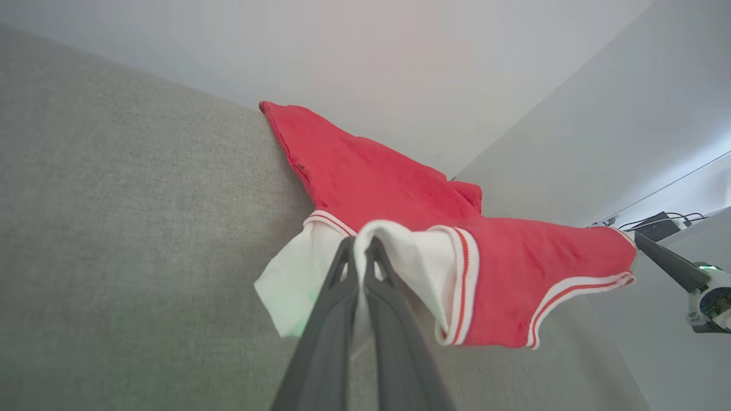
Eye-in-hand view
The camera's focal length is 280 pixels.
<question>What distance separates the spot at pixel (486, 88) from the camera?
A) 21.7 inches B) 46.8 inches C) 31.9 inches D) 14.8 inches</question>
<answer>A</answer>
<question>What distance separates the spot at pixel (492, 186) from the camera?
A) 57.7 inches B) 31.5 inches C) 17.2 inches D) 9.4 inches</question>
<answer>B</answer>
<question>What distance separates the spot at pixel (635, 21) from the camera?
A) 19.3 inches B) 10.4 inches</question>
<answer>A</answer>
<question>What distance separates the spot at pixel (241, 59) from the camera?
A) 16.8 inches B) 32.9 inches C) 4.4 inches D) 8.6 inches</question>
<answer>A</answer>
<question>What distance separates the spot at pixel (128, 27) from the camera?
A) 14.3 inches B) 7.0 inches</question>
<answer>A</answer>
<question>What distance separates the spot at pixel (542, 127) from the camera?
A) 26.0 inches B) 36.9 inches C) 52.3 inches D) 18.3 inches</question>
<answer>A</answer>
